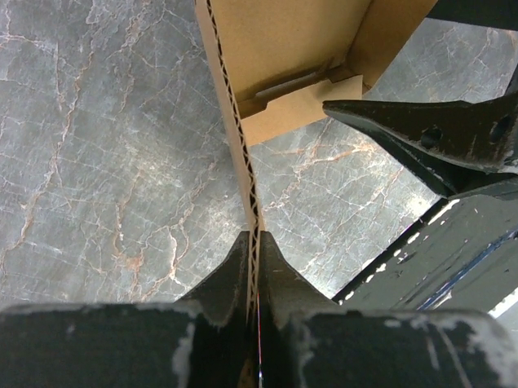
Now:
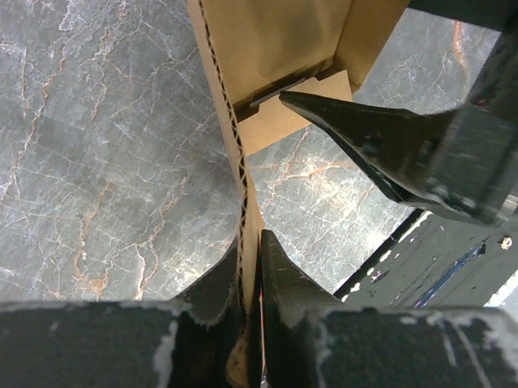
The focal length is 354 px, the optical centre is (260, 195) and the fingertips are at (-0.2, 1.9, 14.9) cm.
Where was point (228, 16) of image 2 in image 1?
[237, 10]
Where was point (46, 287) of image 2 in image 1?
[89, 264]
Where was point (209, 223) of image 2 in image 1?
[236, 207]
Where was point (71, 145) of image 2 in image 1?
[104, 135]
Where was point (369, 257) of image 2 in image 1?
[396, 239]
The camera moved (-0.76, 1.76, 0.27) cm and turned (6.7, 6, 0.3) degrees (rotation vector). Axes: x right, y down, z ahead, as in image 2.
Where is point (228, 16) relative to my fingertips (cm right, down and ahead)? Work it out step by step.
Match in image 1: (237, 10)
Lens distortion: small
Corrected for the turn = (237, 10) rotated by (-6.7, -6, -0.3) degrees = (201, 58)
Disparity in y = 58 - 16 = 42 px
Pixels from centre = 58 - 195 = -137 px
Depth = (focal length × move down - pixels from centre × move ahead) / disparity = (354 × 1.76 - (-137) × 0.27) / 42 = (623.04 - (-36.99)) / 42 = 660.03 / 42 = 15.7 cm
Right of the camera = (x - centre x) × depth / focal length = (228 - 260) × 15.7 / 354 = -1.4 cm
Down from the camera = (y - centre y) × depth / focal length = (16 - 195) × 15.7 / 354 = -7.9 cm
From the fingertips = (right, down, depth) - fingertips = (-1.4, -7.9, 15.7) - (-0.2, 1.9, 14.9) = (-1.2, -9.8, 0.8) cm
If I closed now, would that point be between the fingertips? no
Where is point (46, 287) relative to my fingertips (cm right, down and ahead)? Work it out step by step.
Match in image 1: (89, 264)
Lens distortion: small
Corrected for the turn = (89, 264) rotated by (-6.7, -6, -0.3) degrees = (35, 315)
Disparity in y = 315 - 287 = 28 px
Pixels from centre = 315 - 195 = 120 px
Depth = (focal length × move down - pixels from centre × move ahead) / disparity = (354 × 1.76 - 120 × 0.27) / 28 = (623.04 - 32.4) / 28 = 590.64 / 28 = 21.1 cm
Right of the camera ≈ -12.9 cm
Down from the camera ≈ 5.6 cm
From the fingertips = (right, down, depth) - fingertips = (-12.9, 5.6, 21.1) - (-0.2, 1.9, 14.9) = (-12.7, 3.7, 6.2) cm
If I closed now, would that point be between the fingertips? no
